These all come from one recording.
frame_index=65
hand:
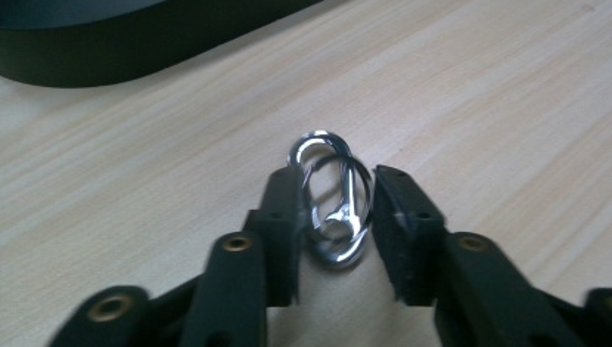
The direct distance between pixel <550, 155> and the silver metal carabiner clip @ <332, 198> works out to 10 cm.
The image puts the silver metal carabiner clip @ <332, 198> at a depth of 10 cm.
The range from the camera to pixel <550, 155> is 13 cm.
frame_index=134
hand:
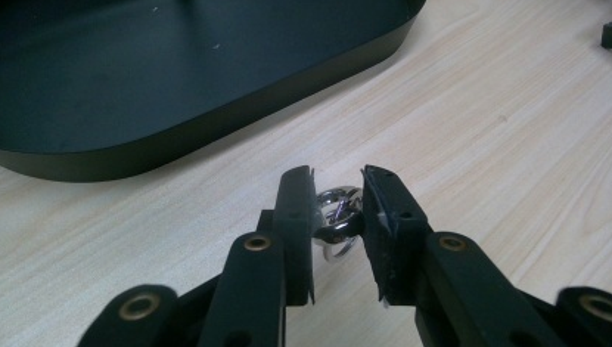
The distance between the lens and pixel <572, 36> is 27 cm.
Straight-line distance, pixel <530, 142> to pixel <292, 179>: 19 cm.
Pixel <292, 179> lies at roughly 10 cm from the camera.
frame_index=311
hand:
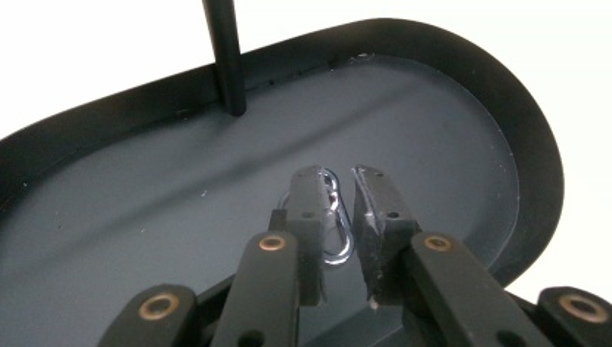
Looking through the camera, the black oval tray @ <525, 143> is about 19 cm away.
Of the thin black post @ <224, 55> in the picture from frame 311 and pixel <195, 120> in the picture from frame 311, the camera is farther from pixel <195, 120> in the picture from frame 311.
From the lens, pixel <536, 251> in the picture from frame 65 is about 11 cm away.
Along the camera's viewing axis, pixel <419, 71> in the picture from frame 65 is 15 cm out.
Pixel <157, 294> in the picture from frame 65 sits 10 cm from the camera.
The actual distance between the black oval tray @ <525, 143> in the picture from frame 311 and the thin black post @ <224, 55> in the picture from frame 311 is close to 17 cm.
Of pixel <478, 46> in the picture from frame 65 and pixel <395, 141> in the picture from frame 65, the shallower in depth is pixel <395, 141> in the picture from frame 65.
